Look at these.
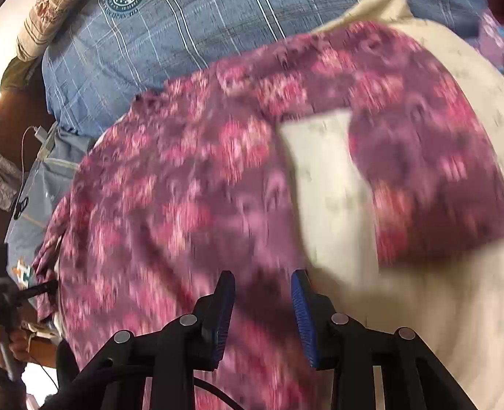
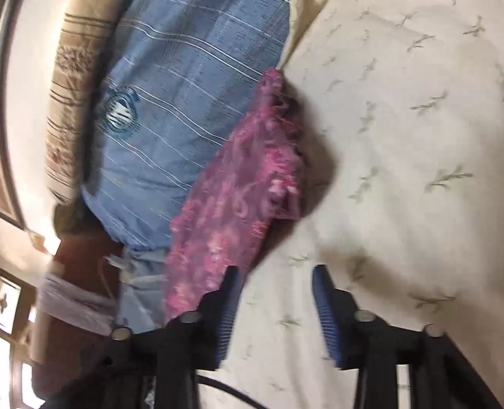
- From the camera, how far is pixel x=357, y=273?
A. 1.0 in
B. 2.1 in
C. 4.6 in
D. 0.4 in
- C
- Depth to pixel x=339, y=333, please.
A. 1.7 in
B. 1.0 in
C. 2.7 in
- C
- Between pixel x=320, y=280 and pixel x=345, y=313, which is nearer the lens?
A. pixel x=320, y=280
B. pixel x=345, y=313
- B
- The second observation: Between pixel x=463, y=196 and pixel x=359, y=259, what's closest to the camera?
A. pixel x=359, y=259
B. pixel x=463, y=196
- B
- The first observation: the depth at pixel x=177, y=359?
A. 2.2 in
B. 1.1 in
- A
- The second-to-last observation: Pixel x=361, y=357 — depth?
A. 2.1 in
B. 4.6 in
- A
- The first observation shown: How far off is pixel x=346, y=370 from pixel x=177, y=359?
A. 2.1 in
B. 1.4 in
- A
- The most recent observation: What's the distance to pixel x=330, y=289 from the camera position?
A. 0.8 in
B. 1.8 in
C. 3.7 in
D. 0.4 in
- C
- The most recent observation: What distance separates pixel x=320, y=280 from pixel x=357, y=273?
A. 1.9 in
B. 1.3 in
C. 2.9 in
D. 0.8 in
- B
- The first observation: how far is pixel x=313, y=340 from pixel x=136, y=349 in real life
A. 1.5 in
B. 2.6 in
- B
